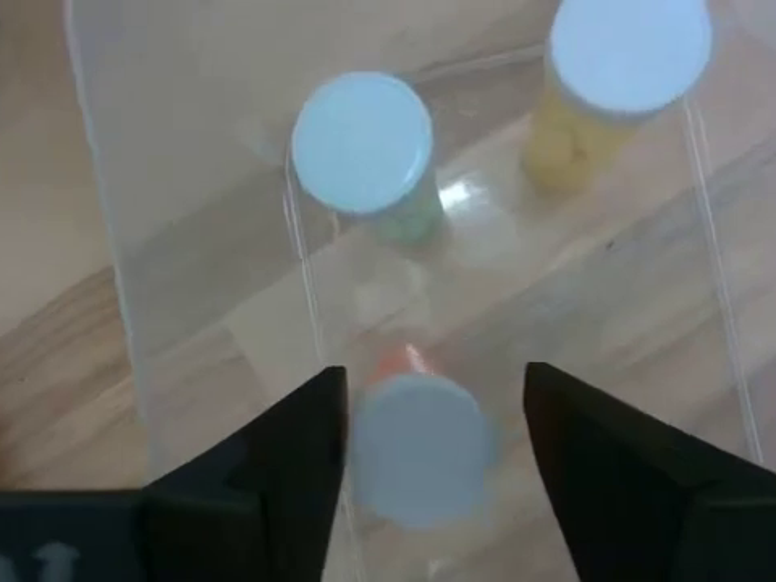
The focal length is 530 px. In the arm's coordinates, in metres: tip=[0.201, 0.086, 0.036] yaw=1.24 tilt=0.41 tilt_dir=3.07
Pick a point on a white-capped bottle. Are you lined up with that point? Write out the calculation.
White-capped bottle: at (419, 453)
Where the gripper would land: (433, 383)
Gap right in the picture ≈ -0.003 m
Gap up in the picture ≈ -0.015 m
Picture right, in the arm's axes = (cos(yaw), sin(yaw)) = (cos(1.24), sin(1.24)) = (0.325, 0.946)
Picture up, in the arm's axes = (-sin(yaw), cos(yaw)) = (-0.946, 0.325)
Move = gap right × picture right + gap up × picture up = -0.003 × (0.325, 0.946) + (-0.015) × (-0.946, 0.325) = (0.013, -0.008) m
Goal = tip + move = (0.201, 0.086) + (0.013, -0.008) = (0.214, 0.078) m
Distance to move = √(0.013² + (-0.008)²) = 0.015 m
Lined up (within 0.02 m)? 0.015 < 0.02, so yes
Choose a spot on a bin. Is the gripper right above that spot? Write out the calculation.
Bin: at (130, 307)
Where the gripper would land: (433, 383)
Gap right in the picture ≈ -0.100 m
Gap up in the picture ≈ 0.018 m
Picture right, in the arm's axes = (cos(yaw), sin(yaw)) = (cos(1.24), sin(1.24)) = (0.325, 0.946)
Picture up, in the arm's axes = (-sin(yaw), cos(yaw)) = (-0.946, 0.325)
Move = gap right × picture right + gap up × picture up = -0.100 × (0.325, 0.946) + 0.018 × (-0.946, 0.325) = (-0.050, -0.089) m
Goal = tip + move = (0.201, 0.086) + (-0.050, -0.089) = (0.151, -0.003) m
Distance to move = √((-0.050)² + (-0.089)²) = 0.102 m
Lined up (within 0.02 m)? 0.102 ≥ 0.02, so no
